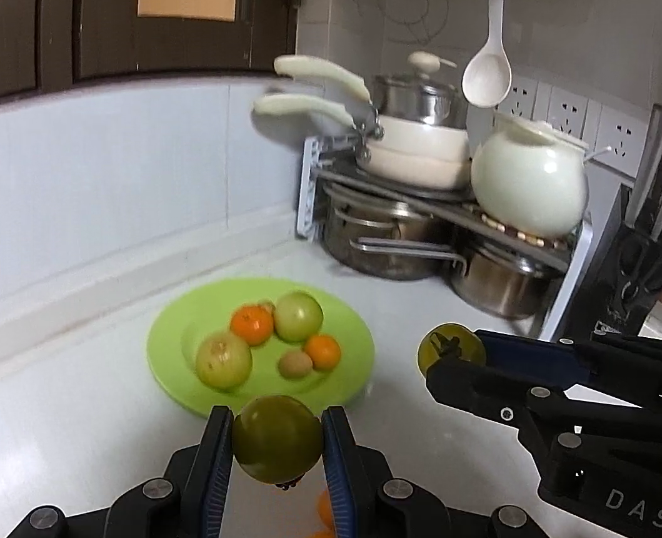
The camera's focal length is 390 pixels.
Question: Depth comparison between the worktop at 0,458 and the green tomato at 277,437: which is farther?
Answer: The worktop, by depth.

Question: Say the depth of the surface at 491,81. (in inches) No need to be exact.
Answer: Its depth is about 17 inches.

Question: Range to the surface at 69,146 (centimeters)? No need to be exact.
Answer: Approximately 30 centimeters.

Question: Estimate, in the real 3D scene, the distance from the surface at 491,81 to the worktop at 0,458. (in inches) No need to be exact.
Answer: About 27 inches apart.

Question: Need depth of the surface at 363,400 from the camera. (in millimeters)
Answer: About 329 millimeters.

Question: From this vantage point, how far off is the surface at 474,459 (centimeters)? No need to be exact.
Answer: 28 centimeters, roughly.

